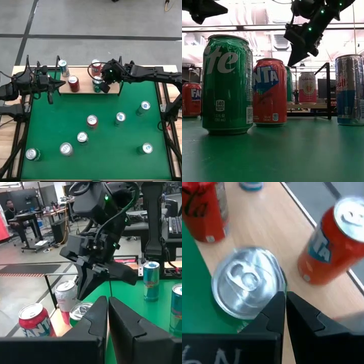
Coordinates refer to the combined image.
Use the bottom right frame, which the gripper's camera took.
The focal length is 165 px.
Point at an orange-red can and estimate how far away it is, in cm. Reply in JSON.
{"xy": [344, 238], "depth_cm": 15.2}
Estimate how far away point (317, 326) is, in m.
0.06
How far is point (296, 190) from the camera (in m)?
1.54
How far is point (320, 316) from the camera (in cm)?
7.2
